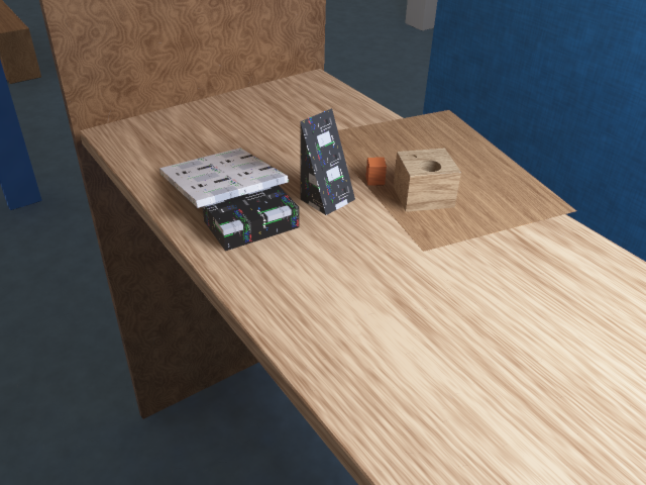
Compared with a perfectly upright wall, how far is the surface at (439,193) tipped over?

Around 0°

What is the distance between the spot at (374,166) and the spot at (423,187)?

Around 9.8 cm

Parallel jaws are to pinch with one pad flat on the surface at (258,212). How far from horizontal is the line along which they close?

Around 90°

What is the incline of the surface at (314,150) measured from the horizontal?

Around 67°

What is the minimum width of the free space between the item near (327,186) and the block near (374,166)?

Around 4.4 cm

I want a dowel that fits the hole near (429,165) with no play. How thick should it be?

Around 3.5 cm

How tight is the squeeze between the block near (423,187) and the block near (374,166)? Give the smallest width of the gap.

Around 1.4 cm

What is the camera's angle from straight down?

Around 52°

